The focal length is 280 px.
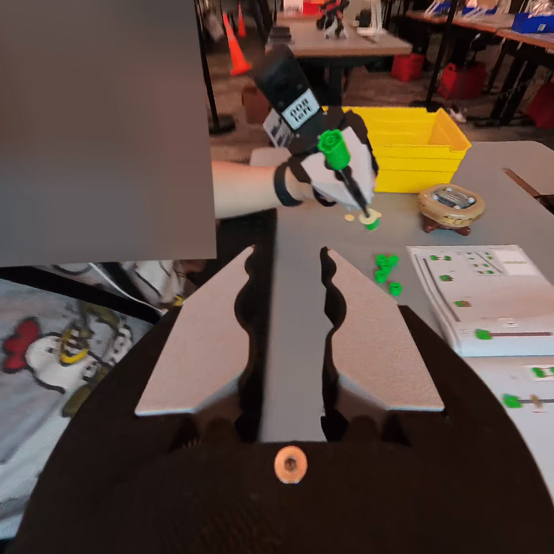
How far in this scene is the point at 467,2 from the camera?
2825 mm

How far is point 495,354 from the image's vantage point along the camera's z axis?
30.1 centimetres

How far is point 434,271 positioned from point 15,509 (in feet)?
1.66

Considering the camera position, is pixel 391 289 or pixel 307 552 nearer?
pixel 307 552

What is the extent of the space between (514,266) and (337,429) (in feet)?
1.18

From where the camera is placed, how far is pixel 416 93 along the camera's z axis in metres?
3.41

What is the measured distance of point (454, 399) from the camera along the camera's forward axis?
0.06 metres

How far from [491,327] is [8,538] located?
1.865 ft

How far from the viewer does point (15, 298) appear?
0.21 metres

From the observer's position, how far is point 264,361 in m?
0.32

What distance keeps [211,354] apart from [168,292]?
30.6 cm

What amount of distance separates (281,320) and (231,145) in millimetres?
2602

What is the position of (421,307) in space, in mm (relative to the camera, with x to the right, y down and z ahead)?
(194, 41, 357)

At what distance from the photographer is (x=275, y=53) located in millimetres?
261

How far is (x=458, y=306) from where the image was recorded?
345 mm

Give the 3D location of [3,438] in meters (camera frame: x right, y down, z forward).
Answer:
(-0.184, 0.110, 0.206)

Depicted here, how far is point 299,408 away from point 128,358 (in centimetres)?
24.3

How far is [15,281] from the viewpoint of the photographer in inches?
8.29

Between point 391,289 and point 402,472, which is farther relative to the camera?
point 391,289

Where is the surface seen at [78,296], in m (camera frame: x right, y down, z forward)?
(-0.167, 0.016, 0.250)
